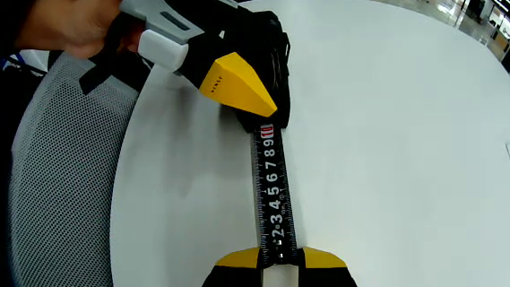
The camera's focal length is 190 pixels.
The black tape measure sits 10.5 cm from the camera.
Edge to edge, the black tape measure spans 2.1 cm.
